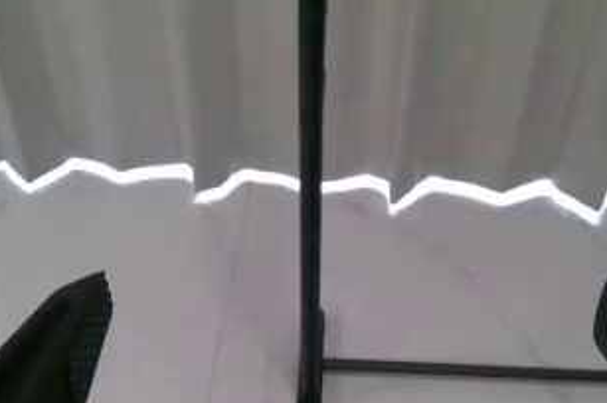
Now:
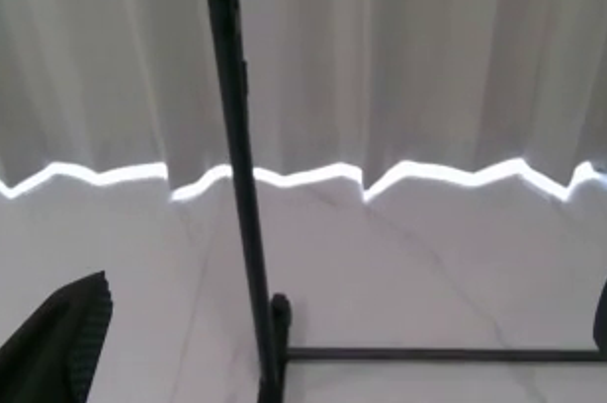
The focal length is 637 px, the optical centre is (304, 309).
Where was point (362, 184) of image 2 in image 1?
[389, 197]
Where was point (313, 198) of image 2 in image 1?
[347, 206]
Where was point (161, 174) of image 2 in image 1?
[185, 176]
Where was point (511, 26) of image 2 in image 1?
[550, 44]
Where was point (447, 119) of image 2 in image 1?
[479, 134]
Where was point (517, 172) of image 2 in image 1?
[544, 194]
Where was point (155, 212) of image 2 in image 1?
[178, 214]
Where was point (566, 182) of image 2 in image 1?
[596, 205]
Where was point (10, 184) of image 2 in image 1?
[29, 178]
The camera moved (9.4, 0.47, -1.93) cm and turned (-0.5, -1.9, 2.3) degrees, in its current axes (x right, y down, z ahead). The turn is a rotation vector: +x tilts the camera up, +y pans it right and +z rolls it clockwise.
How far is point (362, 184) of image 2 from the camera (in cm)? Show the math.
Same point in image 1: (389, 197)
Lens distortion: small
Corrected for the turn = (389, 197) rotated by (0.5, 1.9, -2.3) degrees = (406, 187)
Disparity in x = 406 - 362 = 44 px
Pixels from centre = 406 - 304 = 102 px
Depth = (focal length * move right - pixels from centre * move ahead) / disparity = (637 * 9.4 - 102 * (-1.93)) / 44 = (5987.8 - (-196.86)) / 44 = 6184.66 / 44 = 140.6 cm
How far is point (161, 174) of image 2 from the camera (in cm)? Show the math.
Same point in image 1: (185, 176)
Lens distortion: small
Corrected for the turn = (185, 176) rotated by (0.5, 1.9, -2.3) degrees = (201, 175)
Disparity in x = 201 - 161 = 40 px
Pixels from centre = 201 - 304 = -103 px
Depth = (focal length * move right - pixels from centre * move ahead) / disparity = (637 * 9.4 - (-103) * (-1.93)) / 40 = (5987.8 - 198.79) / 40 = 5789.01 / 40 = 144.7 cm
